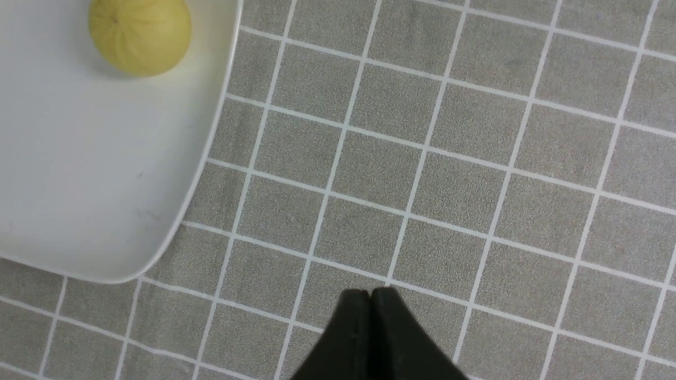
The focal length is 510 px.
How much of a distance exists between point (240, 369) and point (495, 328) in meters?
0.16

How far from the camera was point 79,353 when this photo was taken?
32.9 cm

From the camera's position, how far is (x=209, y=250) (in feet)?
1.04

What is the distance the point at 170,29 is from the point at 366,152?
0.418ft

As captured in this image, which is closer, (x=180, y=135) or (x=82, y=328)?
(x=180, y=135)

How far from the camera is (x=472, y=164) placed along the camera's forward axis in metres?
0.30

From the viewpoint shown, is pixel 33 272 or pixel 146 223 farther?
pixel 33 272

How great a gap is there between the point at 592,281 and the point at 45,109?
343mm

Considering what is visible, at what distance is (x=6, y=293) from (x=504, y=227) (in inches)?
12.57

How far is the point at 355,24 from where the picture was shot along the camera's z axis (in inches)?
12.14

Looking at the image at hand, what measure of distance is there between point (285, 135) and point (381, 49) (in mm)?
78

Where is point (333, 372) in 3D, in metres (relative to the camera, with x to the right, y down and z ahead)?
(-0.001, 0.029, 0.079)

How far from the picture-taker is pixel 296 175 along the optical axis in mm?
312

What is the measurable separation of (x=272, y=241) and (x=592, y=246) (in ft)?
0.61

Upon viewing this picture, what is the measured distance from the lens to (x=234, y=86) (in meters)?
0.32

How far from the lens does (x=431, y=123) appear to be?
30.2cm

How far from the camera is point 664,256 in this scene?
0.28m

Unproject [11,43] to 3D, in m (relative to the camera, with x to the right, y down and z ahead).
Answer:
(-0.205, -0.092, 0.324)

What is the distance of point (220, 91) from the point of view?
0.30m

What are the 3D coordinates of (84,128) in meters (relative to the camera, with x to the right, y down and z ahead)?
(-0.155, -0.038, 0.316)
